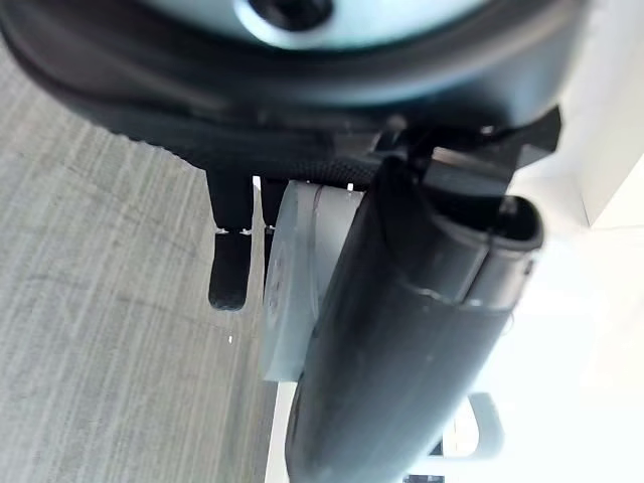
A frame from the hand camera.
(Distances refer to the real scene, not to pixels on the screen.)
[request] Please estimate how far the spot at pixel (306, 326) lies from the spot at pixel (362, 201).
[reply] Best guess: 3.9 centimeters.
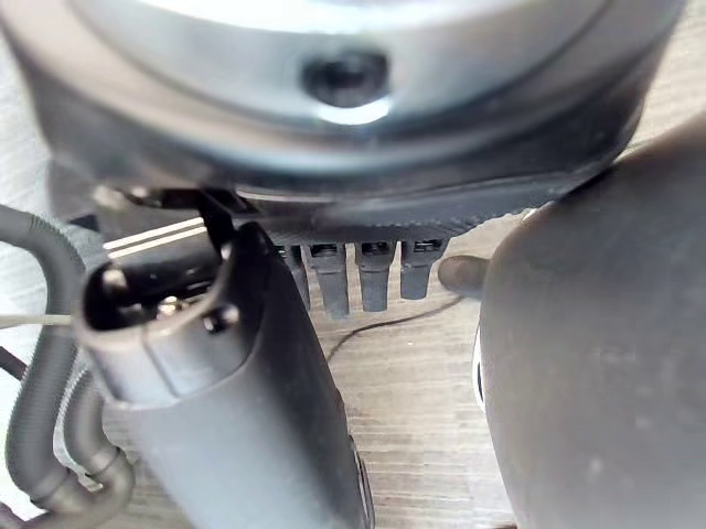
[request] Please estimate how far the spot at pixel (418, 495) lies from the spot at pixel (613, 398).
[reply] Best guess: 70.7 centimeters.
